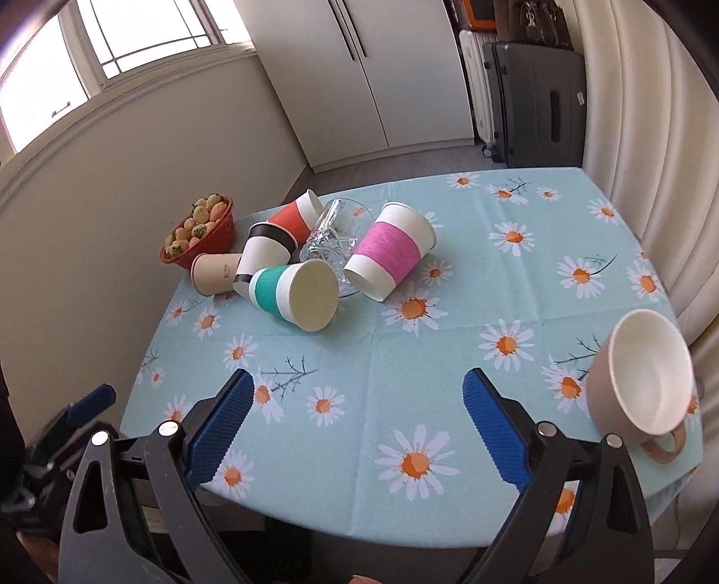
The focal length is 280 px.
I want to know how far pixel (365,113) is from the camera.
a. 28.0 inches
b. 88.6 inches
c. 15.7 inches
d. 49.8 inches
d. 49.8 inches

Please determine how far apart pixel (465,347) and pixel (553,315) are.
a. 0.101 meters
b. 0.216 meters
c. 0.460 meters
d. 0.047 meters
a. 0.101 meters

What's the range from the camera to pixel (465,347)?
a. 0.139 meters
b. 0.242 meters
b. 0.242 meters

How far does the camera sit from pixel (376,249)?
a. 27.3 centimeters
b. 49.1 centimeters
a. 27.3 centimeters

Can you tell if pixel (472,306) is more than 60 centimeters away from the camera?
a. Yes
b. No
b. No

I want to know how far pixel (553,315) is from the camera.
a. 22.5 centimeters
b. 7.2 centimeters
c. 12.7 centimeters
a. 22.5 centimeters

